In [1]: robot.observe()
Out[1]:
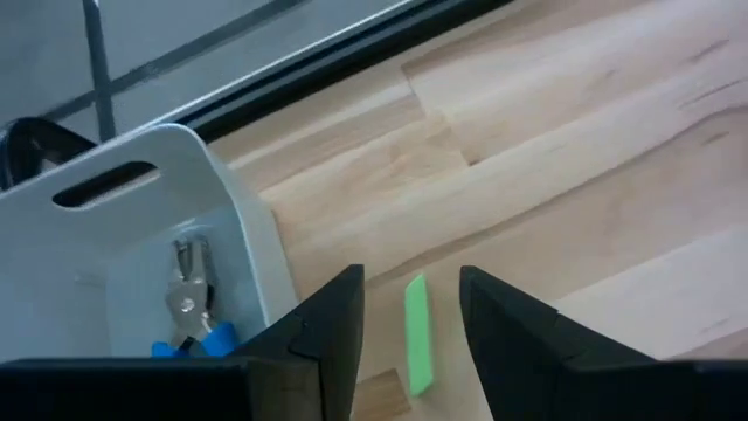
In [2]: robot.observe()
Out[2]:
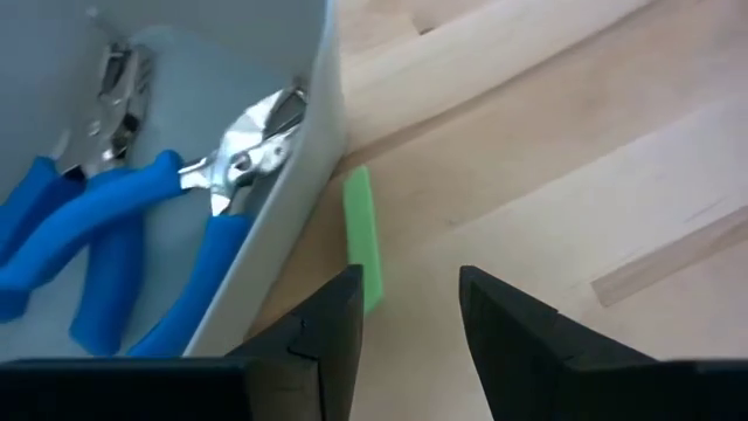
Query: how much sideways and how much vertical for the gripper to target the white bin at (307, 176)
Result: 3.6 centimeters left and 2.1 centimeters up
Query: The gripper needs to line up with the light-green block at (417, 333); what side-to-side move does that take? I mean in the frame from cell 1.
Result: 1.0 centimeters right
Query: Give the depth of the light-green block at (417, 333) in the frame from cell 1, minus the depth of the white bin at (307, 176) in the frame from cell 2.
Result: 5.4 centimeters
